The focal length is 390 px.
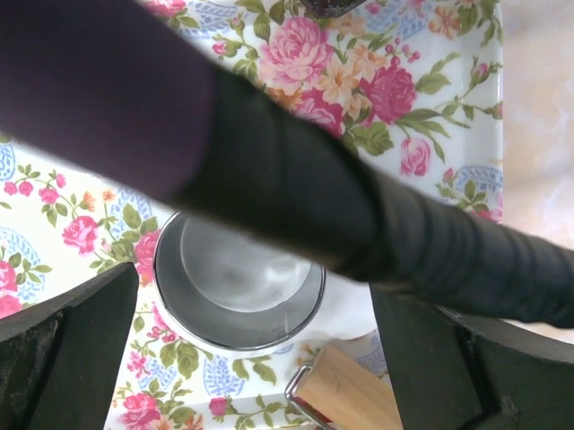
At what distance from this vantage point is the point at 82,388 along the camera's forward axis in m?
0.098

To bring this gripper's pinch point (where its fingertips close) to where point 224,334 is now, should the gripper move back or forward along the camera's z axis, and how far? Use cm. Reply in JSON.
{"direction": "forward", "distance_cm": 5.0}

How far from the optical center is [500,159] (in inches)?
8.11

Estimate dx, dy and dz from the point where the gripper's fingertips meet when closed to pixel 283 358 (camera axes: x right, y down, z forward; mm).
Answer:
(11, 59, 67)

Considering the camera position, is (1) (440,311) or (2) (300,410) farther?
(2) (300,410)

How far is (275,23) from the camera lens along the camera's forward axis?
7.20 inches

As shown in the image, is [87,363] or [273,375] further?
[273,375]

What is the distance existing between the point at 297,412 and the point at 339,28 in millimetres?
209

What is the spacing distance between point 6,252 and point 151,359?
95mm

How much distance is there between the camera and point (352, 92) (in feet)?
0.628

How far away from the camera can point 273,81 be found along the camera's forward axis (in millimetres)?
188

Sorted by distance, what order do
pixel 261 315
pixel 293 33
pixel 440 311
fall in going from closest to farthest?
pixel 440 311 → pixel 293 33 → pixel 261 315

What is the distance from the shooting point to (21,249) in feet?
0.631

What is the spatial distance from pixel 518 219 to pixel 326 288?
110 mm

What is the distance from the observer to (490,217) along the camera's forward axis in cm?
21.2

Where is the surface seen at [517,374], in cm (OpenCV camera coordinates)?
(3.9, 2.7, 6.7)

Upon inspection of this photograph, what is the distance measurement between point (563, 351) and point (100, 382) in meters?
0.114

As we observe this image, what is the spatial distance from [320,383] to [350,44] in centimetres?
16.5

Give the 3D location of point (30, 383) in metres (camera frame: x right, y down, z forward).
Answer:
(-0.053, 0.035, 0.075)

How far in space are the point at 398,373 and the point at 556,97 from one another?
17.0cm

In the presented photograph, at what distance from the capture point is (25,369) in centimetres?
7.4

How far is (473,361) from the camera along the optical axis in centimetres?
8.0

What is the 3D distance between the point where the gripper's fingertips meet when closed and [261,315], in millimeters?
64

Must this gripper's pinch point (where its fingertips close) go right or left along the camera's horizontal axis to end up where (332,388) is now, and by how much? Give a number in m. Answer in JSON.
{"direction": "right", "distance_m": 0.035}

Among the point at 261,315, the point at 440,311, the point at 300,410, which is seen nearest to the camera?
the point at 440,311

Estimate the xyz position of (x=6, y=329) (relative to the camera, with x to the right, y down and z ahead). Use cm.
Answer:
(-6.0, 2.5, 7.9)
